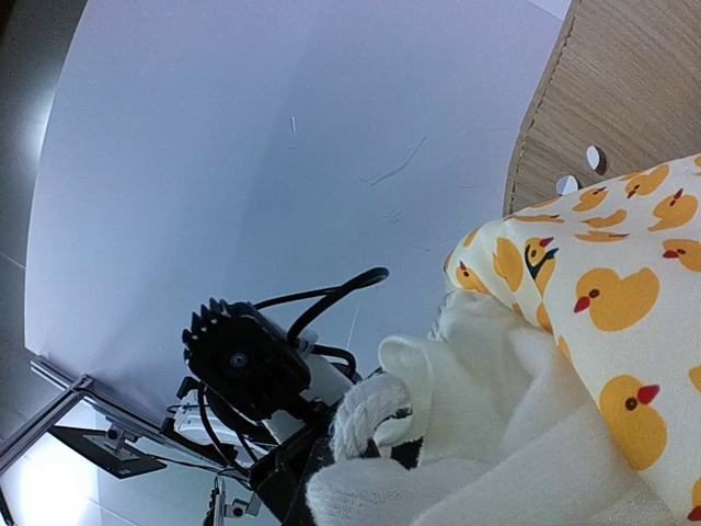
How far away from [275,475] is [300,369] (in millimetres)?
53

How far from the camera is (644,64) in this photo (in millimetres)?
134

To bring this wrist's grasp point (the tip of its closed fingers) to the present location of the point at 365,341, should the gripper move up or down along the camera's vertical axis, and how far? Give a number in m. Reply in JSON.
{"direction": "down", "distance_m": 0.082}

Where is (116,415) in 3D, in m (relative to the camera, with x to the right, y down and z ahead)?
(-0.496, 0.331, 0.675)

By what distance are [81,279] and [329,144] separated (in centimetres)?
56.0

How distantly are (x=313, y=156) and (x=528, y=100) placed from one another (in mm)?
370

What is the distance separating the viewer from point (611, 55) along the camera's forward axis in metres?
0.136

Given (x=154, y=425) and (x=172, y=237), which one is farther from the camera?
(x=154, y=425)

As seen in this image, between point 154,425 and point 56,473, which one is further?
point 56,473

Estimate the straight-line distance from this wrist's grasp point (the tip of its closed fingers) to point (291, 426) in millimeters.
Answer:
84

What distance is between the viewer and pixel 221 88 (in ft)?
1.809

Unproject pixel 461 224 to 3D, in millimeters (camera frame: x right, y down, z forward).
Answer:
(191, -65, 586)

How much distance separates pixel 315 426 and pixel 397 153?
1.581 feet

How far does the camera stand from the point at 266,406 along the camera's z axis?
15.8cm

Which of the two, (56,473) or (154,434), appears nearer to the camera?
(154,434)

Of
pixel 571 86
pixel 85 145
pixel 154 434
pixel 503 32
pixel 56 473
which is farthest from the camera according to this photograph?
pixel 56 473

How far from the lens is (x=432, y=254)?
0.601 m

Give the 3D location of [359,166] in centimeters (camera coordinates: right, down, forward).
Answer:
(2.6, -15.4, 57.5)

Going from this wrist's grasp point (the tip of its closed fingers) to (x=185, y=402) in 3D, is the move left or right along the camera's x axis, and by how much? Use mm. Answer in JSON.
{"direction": "left", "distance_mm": 211}

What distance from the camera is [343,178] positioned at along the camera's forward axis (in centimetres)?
58.1

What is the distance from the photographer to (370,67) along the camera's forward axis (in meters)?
0.537

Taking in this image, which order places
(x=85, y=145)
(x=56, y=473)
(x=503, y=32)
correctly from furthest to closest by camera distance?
(x=56, y=473)
(x=85, y=145)
(x=503, y=32)

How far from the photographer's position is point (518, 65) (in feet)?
1.706

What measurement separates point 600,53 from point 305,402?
22.9 cm

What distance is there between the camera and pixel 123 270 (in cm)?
63.1

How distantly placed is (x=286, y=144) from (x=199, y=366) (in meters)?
0.490

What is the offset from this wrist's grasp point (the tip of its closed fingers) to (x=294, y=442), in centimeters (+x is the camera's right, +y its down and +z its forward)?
(-2.4, 3.4, 7.2)
